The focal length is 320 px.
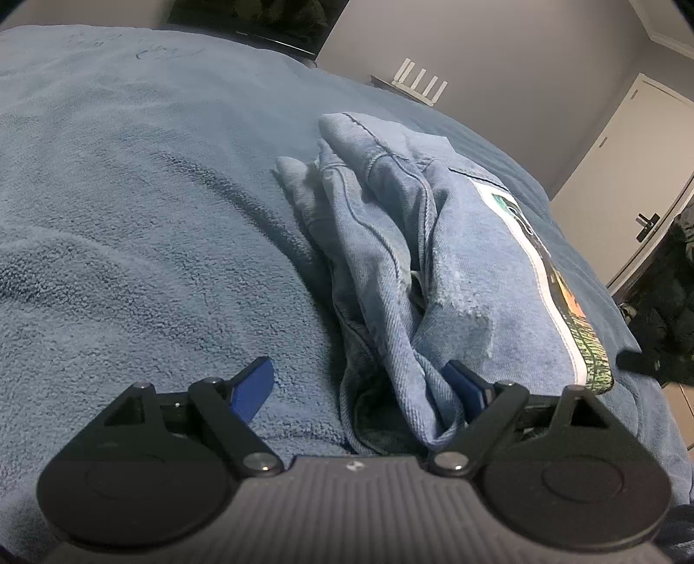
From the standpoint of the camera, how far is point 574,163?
204.2 cm

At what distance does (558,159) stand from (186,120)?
2.540 m

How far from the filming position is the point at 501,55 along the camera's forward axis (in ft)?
4.564

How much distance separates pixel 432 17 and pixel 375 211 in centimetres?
173.9

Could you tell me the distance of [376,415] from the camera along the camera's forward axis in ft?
0.500

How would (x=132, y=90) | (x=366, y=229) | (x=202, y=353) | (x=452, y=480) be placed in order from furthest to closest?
(x=132, y=90) > (x=366, y=229) > (x=202, y=353) > (x=452, y=480)

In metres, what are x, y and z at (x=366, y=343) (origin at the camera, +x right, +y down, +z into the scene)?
(0.003, 0.027, 0.164)

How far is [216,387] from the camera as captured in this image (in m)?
0.096

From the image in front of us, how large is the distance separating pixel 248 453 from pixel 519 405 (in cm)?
7.5

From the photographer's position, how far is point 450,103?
1.565 metres

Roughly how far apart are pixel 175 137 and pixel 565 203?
9.098ft

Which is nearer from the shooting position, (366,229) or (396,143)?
(366,229)

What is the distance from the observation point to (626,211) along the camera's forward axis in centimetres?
172.4

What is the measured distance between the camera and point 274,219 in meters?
0.212

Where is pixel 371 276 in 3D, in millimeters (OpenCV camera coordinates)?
(5, -7, 154)

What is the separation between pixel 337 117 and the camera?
24.0cm

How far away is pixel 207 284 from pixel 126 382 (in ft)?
0.229

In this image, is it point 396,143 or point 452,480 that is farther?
point 396,143

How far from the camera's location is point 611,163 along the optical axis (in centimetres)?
183.1

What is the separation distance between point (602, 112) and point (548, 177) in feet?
2.629

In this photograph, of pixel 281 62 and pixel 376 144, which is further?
pixel 281 62

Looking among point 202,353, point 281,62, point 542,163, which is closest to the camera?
point 202,353

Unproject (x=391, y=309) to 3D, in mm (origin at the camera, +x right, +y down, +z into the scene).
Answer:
(13, 8, 142)
